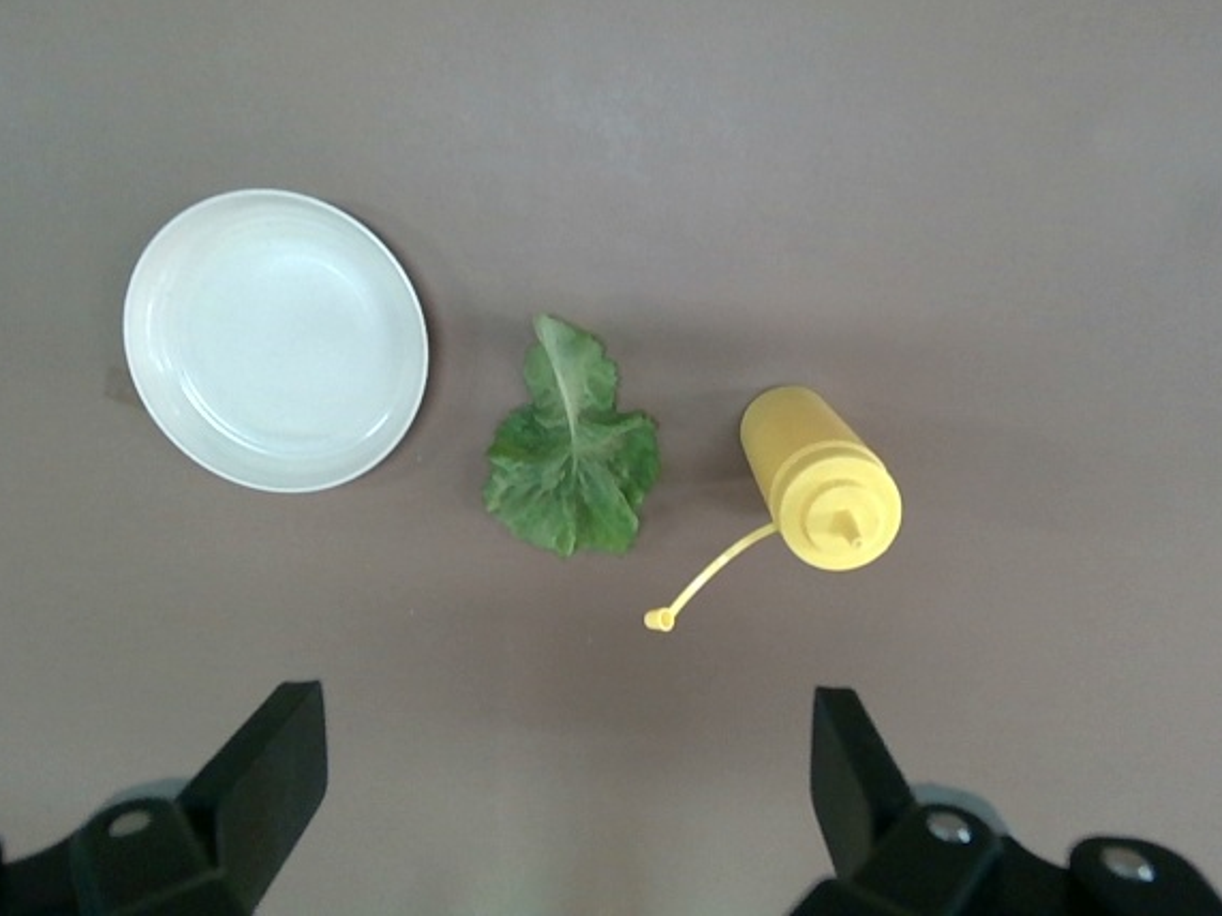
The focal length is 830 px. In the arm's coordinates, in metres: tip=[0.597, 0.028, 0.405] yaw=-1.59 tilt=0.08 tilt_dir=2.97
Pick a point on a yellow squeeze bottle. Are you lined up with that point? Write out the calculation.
Yellow squeeze bottle: pixel (833, 499)
Spot straight below the gripper: (617, 376)
Gap right in the picture ≈ 0.108 m
Gap up in the picture ≈ -0.035 m
Picture right, in the arm's axes = (cos(yaw), sin(yaw)) = (cos(-1.59), sin(-1.59)) = (-0.019, -1.000)
Picture up, in the arm's axes = (-sin(yaw), cos(yaw)) = (1.000, -0.019)
Move = gap right × picture right + gap up × picture up = 0.108 × (-0.019, -1.000) + (-0.035) × (1.000, -0.019) = (-0.037, -0.107) m
Target = tip + move = (0.597, 0.028) + (-0.037, -0.107) = (0.560, -0.079) m
Length of the move = √((-0.037)² + (-0.107)²) = 0.113 m
Lined up (within 0.02 m)? 0.113 ≥ 0.02, so no
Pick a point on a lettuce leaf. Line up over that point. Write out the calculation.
Lettuce leaf: pixel (572, 461)
Spot straight below the gripper: (617, 376)
Gap right in the picture ≈ -0.031 m
Gap up in the picture ≈ -0.056 m
Picture right, in the arm's axes = (cos(yaw), sin(yaw)) = (cos(-1.59), sin(-1.59)) = (-0.019, -1.000)
Picture up, in the arm's axes = (-sin(yaw), cos(yaw)) = (1.000, -0.019)
Move = gap right × picture right + gap up × picture up = -0.031 × (-0.019, -1.000) + (-0.056) × (1.000, -0.019) = (-0.055, 0.032) m
Target = tip + move = (0.597, 0.028) + (-0.055, 0.032) = (0.542, 0.060) m
Length of the move = √((-0.055)² + 0.032²) = 0.064 m
Already lined up (within 0.02 m)? 0.064 ≥ 0.02, so no
